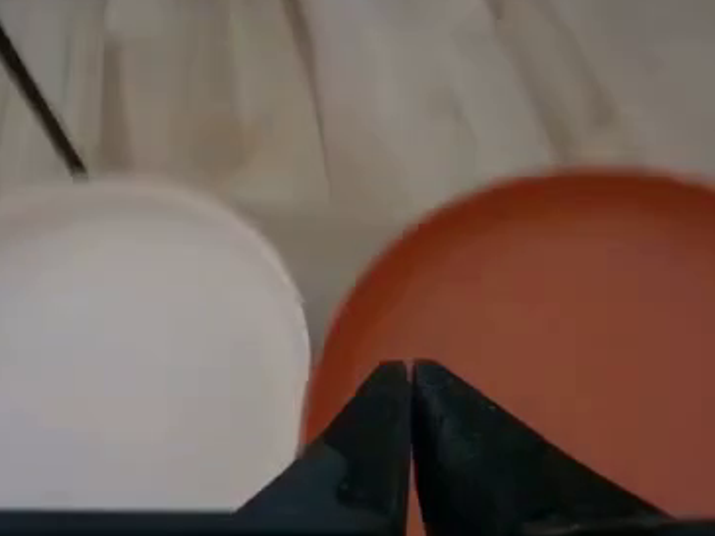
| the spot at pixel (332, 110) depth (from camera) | 39.9 cm |
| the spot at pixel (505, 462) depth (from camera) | 6.8 cm |
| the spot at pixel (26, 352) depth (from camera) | 26.2 cm |
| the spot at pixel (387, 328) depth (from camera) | 22.0 cm |
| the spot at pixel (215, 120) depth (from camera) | 39.9 cm |
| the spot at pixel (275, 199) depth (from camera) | 36.1 cm |
